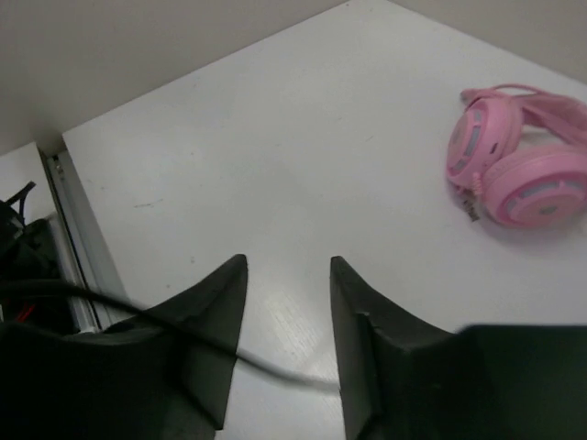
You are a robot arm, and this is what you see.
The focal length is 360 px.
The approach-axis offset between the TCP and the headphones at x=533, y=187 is 6.3 inches.
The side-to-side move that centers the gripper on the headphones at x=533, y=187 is 8.8 inches right.
